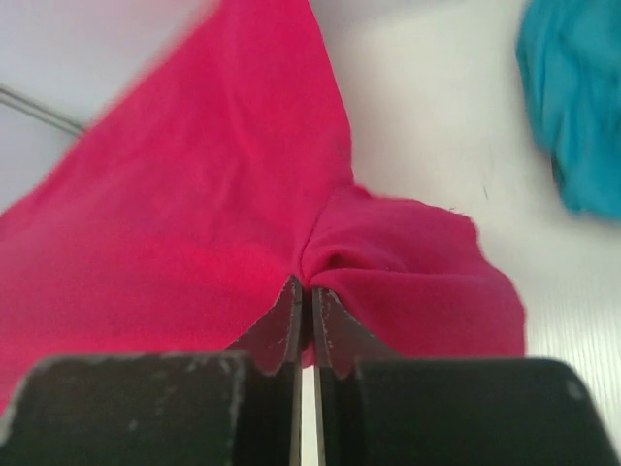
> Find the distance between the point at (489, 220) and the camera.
It's 454 mm away.
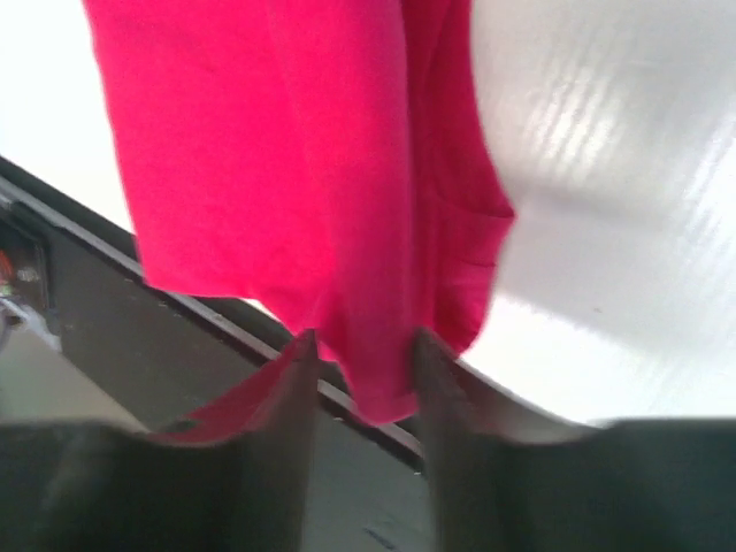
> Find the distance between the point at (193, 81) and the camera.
It's 202 mm away.
